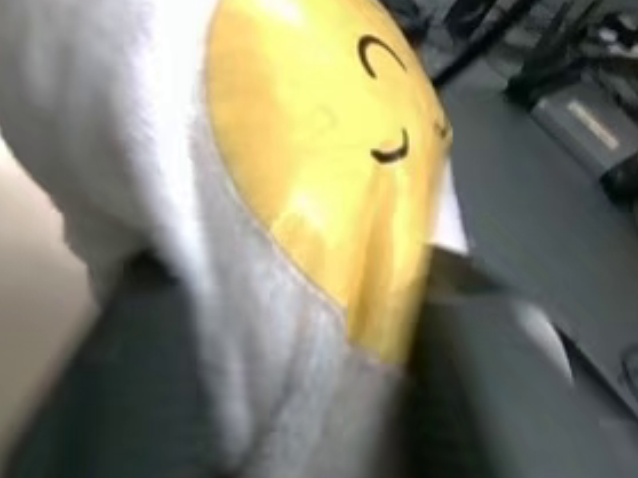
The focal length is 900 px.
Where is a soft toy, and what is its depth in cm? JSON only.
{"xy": [213, 101], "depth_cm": 7.8}
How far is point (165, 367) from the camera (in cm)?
6.7
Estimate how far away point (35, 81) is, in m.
0.090
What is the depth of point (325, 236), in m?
0.077
